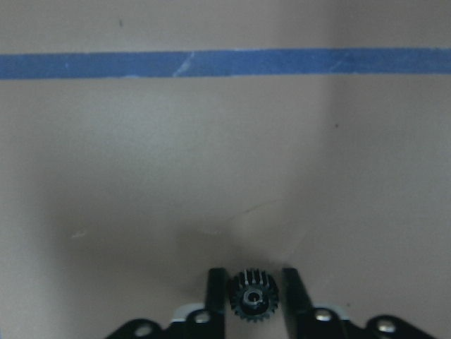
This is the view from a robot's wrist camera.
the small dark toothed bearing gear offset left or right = Left 0.1 centimeters.
